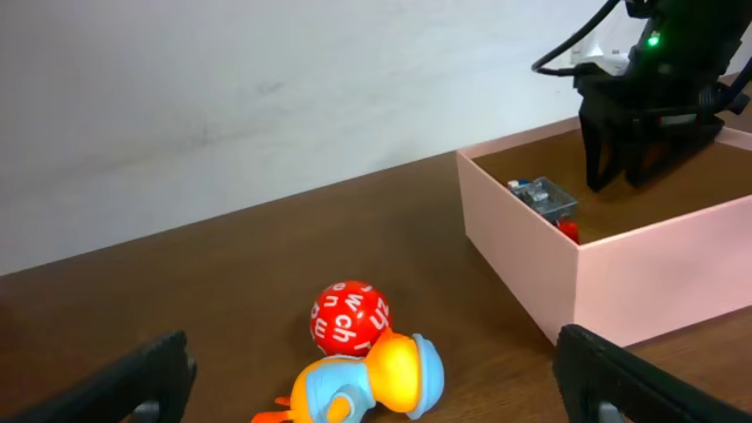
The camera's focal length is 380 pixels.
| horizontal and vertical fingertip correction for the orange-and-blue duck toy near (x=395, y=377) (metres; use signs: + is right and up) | (+0.012, -0.132) |
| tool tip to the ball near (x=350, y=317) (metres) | 0.199 |
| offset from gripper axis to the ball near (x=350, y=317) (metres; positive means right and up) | (-0.020, -0.126) |
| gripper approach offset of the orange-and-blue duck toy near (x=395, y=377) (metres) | 0.103 |
